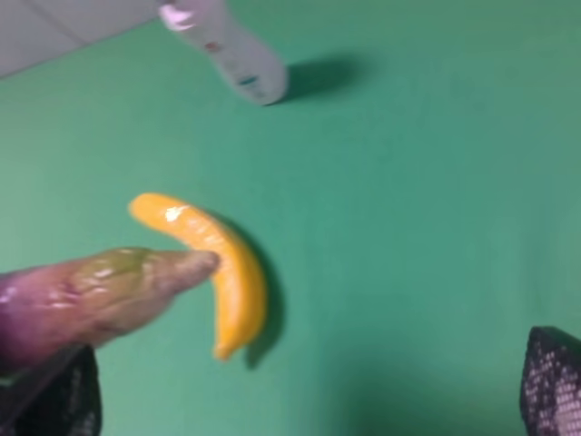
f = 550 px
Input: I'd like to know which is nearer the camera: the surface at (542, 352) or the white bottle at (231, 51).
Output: surface at (542, 352)
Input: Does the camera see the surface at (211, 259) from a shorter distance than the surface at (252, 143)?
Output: Yes.
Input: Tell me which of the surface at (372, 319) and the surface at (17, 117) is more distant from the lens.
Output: surface at (17, 117)
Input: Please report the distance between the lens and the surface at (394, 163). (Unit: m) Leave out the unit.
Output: 0.420
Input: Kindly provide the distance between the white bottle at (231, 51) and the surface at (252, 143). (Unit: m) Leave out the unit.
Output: 0.085
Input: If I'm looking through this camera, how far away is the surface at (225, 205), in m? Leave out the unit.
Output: 0.480
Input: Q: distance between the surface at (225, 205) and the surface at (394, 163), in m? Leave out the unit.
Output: 0.152
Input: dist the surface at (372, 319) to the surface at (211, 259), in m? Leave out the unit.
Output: 0.225
